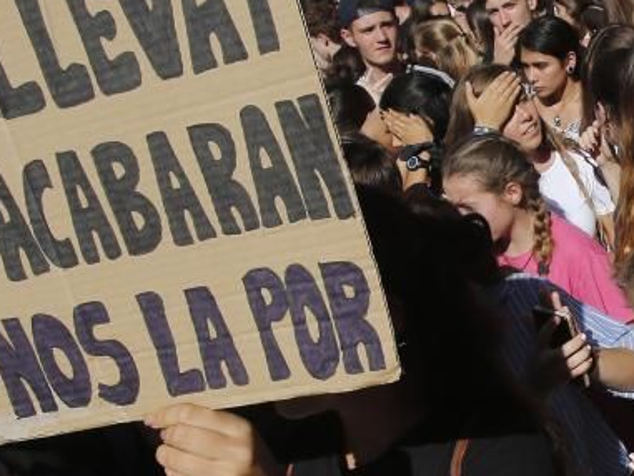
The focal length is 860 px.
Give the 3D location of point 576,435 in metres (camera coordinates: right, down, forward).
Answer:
(0.71, 0.54, 2.29)

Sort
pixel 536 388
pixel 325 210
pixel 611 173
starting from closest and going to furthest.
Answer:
pixel 325 210
pixel 536 388
pixel 611 173

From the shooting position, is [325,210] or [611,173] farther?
[611,173]

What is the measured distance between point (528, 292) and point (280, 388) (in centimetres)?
115

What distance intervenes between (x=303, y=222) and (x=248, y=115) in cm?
19

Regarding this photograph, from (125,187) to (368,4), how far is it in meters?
4.34

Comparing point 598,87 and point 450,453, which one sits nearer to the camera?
point 450,453

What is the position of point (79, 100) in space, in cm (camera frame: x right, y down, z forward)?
(-37, -22, 145)

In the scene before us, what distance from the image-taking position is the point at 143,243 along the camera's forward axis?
150 cm

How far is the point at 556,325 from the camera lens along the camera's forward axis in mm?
2235

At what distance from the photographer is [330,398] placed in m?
1.73

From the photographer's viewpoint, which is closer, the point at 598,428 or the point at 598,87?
the point at 598,428

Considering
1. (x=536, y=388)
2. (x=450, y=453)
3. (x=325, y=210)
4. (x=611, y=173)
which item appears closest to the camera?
(x=325, y=210)

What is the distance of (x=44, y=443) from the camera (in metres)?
2.61

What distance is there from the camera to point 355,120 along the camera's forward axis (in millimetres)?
4464

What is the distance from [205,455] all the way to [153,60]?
63cm

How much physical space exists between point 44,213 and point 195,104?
13.5 inches

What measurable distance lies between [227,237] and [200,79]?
0.85ft

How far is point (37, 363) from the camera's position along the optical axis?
1631 millimetres

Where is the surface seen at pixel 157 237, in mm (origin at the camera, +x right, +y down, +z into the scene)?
(-255, -4, 1490)

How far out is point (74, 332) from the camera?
1.58 meters

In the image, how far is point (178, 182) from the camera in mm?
1434

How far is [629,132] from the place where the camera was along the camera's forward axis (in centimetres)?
305
